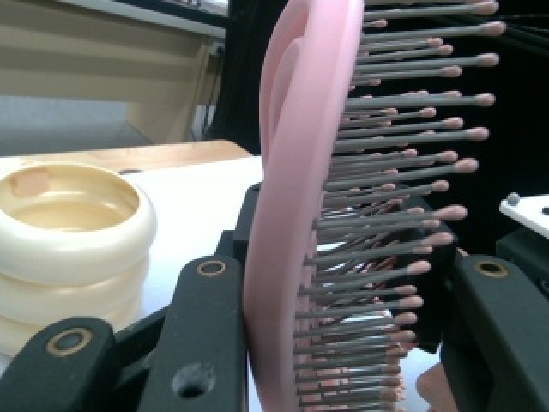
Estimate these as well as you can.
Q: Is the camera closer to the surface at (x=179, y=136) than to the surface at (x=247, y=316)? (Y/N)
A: N
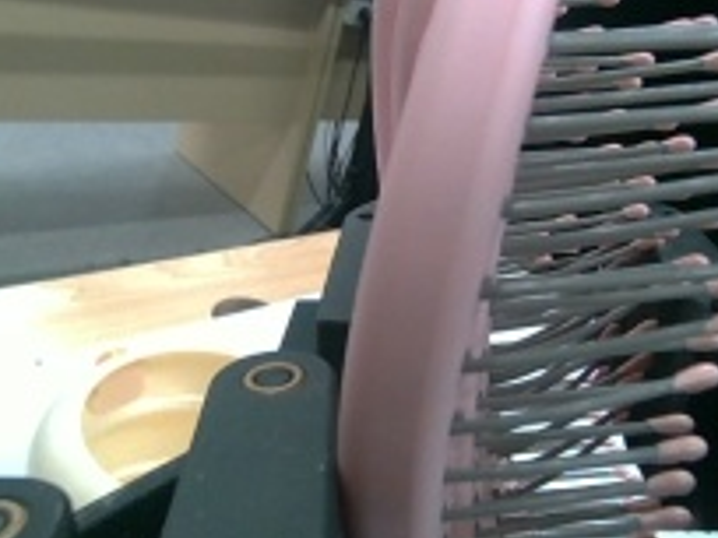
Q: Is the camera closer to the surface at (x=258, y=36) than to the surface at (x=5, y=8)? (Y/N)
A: N
